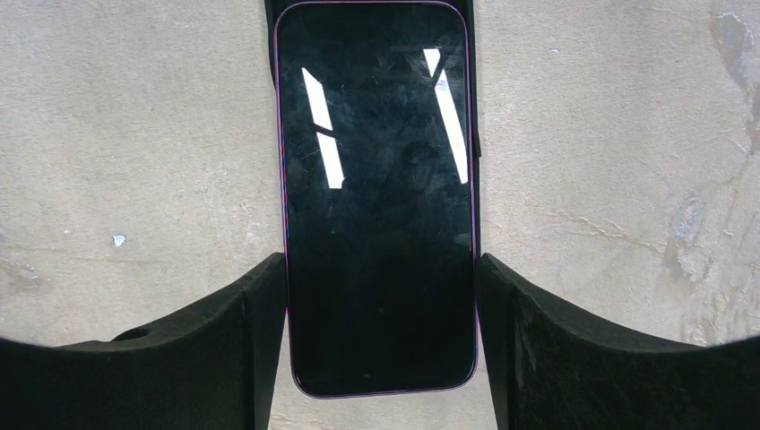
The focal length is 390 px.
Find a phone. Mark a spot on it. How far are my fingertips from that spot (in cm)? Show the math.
Where the fingertips would meet: pixel (383, 261), depth ≈ 15.0 cm
Phone: pixel (373, 57), depth ≈ 14.3 cm
Forward = object depth - fingertip depth = 14.3 - 15.0 = -0.7 cm
Right of the fingertips ≈ -0.4 cm
Down from the fingertips ≈ -7.5 cm
Distance = √(forward² + right² + down²) = √((-0.7)² + (-0.4)² + (-7.5)²) = 7.5 cm
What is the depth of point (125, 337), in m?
0.074
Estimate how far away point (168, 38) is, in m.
0.150
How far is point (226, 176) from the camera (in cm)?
16.5
